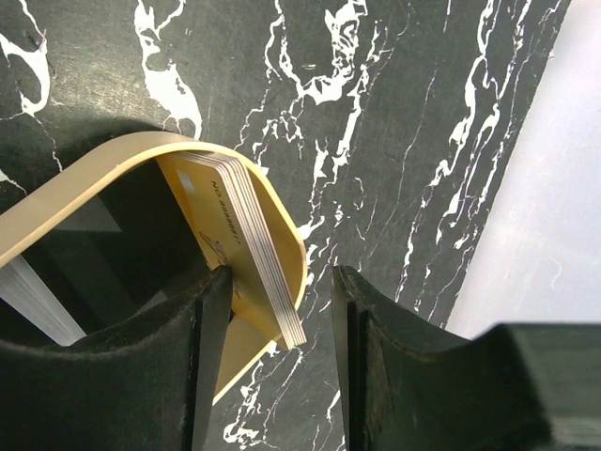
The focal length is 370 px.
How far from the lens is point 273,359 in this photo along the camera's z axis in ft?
0.779

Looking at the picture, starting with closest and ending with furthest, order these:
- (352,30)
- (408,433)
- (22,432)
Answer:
(22,432), (408,433), (352,30)

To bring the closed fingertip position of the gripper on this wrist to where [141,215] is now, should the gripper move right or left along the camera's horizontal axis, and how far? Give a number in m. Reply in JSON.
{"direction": "left", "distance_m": 0.059}

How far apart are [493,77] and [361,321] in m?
0.276

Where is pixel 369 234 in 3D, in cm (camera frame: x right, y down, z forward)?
(4.7, 0.4, 25.4)

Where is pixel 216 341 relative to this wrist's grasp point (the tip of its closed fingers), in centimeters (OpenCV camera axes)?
(-1.8, 1.7, -3.8)

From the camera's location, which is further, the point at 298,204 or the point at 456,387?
the point at 298,204

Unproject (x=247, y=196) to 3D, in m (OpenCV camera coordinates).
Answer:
(-0.017, -0.010, 0.117)

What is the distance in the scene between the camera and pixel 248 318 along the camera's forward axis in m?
0.168

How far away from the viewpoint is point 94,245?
0.481ft

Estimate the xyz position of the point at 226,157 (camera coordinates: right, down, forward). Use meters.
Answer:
(-0.023, -0.022, 0.115)

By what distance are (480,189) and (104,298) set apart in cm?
30.7

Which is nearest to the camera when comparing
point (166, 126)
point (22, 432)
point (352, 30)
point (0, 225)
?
point (22, 432)

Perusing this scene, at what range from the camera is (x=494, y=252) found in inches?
14.97

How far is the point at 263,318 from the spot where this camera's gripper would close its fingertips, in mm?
22

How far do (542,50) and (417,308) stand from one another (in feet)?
0.817

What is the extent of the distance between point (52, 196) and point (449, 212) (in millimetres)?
284

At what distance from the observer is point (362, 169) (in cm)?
22.8

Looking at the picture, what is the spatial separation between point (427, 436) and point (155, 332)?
0.186 feet

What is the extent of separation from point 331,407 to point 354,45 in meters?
0.265

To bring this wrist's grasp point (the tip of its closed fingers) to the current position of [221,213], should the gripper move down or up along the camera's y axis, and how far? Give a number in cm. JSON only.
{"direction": "up", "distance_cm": 2.2}

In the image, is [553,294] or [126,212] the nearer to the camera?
[126,212]

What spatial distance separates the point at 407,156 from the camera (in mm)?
251

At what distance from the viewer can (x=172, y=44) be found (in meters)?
0.141

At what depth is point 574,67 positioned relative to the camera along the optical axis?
13.43 inches

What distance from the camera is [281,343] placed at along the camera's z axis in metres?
0.153

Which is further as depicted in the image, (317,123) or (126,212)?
(317,123)
